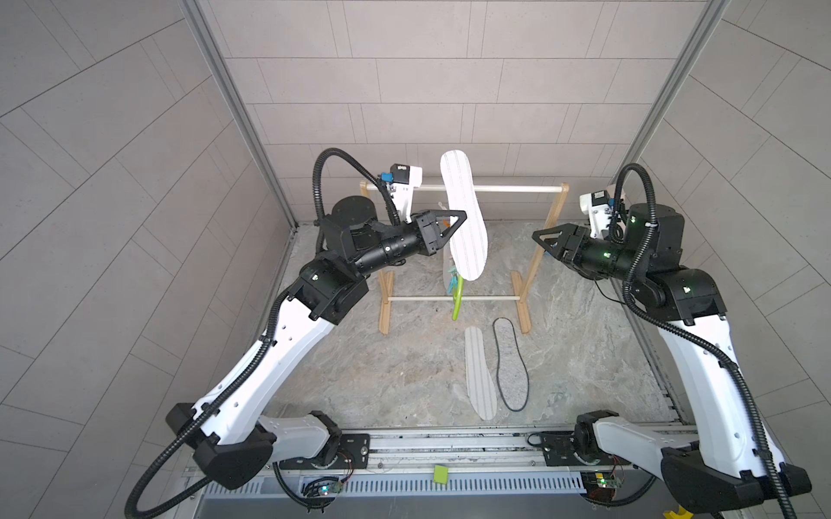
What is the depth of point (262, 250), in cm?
106.9
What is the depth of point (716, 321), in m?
0.405
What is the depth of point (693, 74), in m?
0.816
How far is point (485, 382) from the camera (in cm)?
84.3
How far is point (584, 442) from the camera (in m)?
0.661
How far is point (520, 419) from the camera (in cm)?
79.1
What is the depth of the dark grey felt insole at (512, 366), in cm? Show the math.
Edges: (509, 319), (515, 412)
Actual size: about 24.9 cm
Size in pixels = sqrt((515 - 509)^2 + (412 - 319)^2) = 93 px
Focal length: about 320 px
Depth = focal length * actual size / size in pixels = 320 * 24.9 / 93 = 85.7 cm
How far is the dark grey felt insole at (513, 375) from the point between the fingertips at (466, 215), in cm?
53.1
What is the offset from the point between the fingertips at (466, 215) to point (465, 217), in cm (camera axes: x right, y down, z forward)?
-0.3, 0.5, -0.5
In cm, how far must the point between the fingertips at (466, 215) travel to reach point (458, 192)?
4.1
